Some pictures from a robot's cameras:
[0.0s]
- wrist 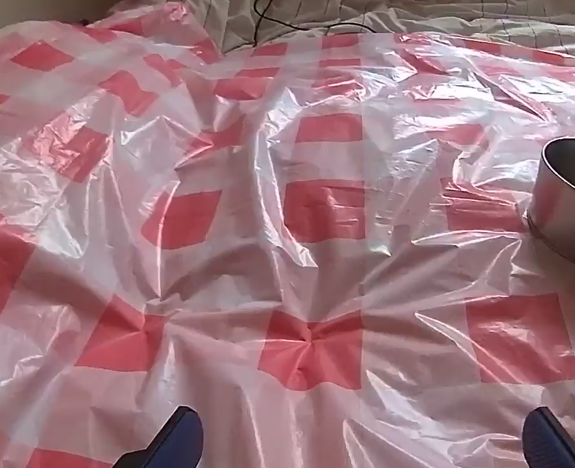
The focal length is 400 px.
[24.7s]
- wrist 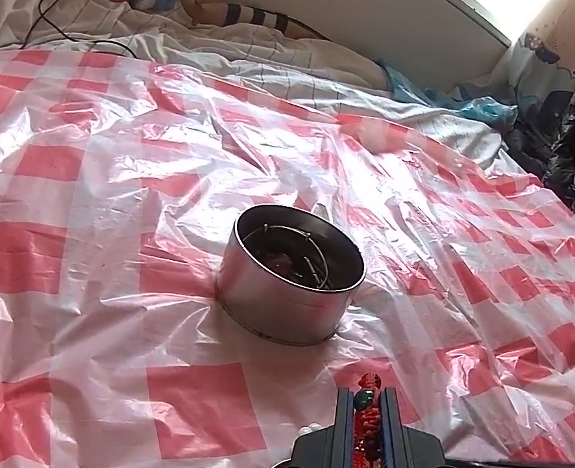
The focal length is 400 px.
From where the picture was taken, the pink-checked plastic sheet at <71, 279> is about 22.6 cm away.
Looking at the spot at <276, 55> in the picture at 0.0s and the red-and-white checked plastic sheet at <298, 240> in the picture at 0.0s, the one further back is the spot at <276, 55> in the picture at 0.0s.
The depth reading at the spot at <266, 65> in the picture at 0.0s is 55.7 cm.
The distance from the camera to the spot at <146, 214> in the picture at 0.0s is 28.1 cm.
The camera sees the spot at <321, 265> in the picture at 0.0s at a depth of 24.3 cm.
